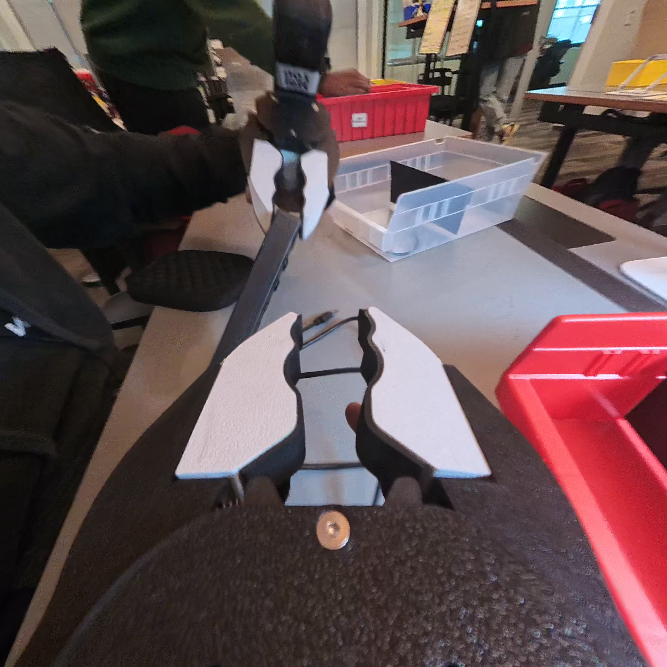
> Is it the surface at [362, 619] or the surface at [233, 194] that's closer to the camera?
surface at [362, 619]
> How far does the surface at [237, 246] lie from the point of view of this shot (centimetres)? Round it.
50
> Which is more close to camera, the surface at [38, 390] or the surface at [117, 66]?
surface at [38, 390]
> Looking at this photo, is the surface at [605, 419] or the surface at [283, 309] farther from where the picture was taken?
surface at [283, 309]
